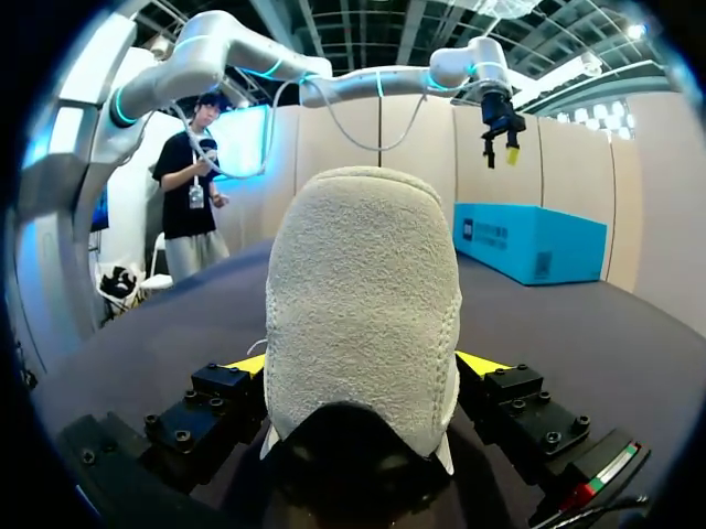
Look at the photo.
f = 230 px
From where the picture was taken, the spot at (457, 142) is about 65.4 inches away.
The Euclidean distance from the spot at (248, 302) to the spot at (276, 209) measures 69.4 inches.
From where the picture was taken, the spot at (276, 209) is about 71.6 inches away.
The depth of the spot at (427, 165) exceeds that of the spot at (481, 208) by 44.1 inches.
